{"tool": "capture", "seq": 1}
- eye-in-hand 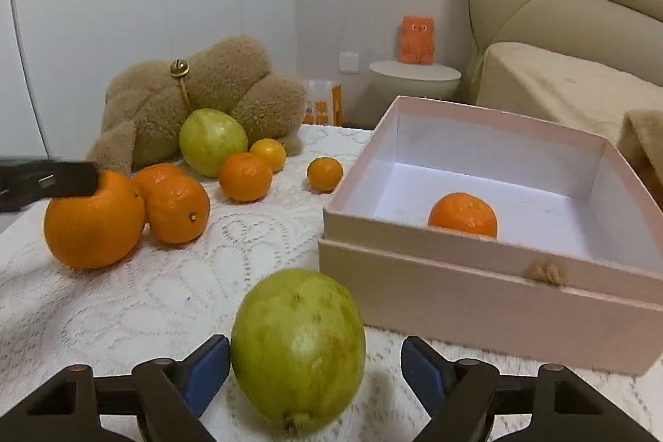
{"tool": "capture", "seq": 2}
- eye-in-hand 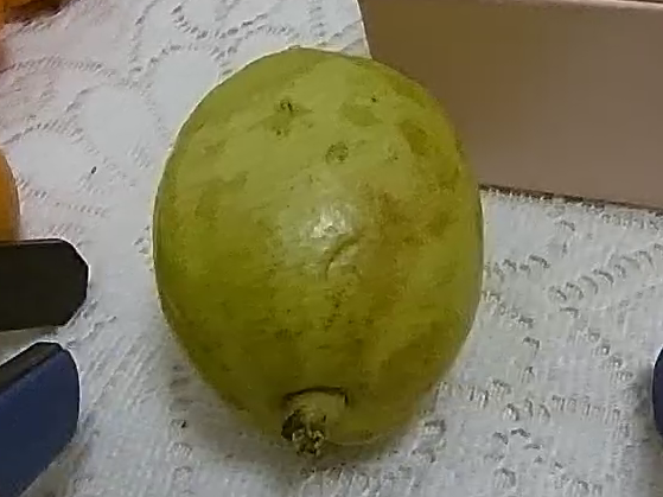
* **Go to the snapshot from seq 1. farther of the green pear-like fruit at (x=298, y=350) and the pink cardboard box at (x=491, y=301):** The pink cardboard box
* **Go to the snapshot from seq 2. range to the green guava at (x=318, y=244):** 124 mm
